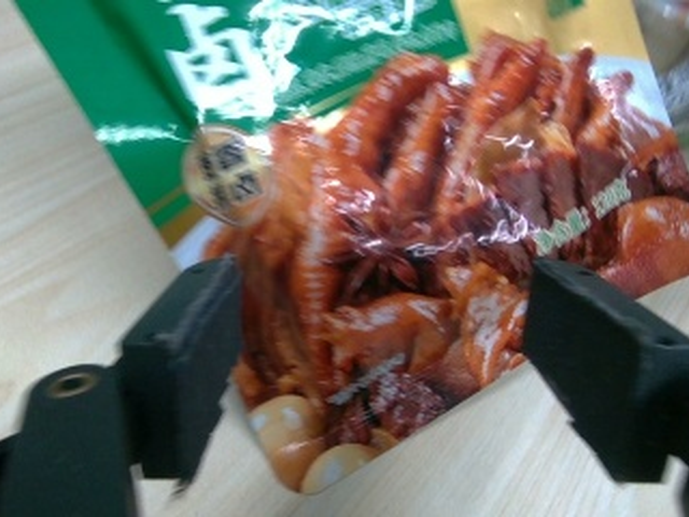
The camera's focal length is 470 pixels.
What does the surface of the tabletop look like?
It is pale with a light wood-grain pattern.
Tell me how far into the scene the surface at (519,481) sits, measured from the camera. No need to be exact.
About 14cm
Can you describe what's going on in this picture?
A glossy green and gold food packet printed with a picture of reddish-brown braised meats and eggs lies on a pale wood-look surface. Two black gripper fingers reach in from the left and right sides near the bottom. The image is a little blurry, and light glares off the plastic.
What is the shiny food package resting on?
A light wooden surface
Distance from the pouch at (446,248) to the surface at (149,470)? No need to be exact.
About 10cm
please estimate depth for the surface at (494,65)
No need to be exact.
About 14cm
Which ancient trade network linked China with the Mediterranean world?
The Silk Road linked China with the Mediterranean world.
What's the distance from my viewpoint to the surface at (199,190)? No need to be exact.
About 13cm
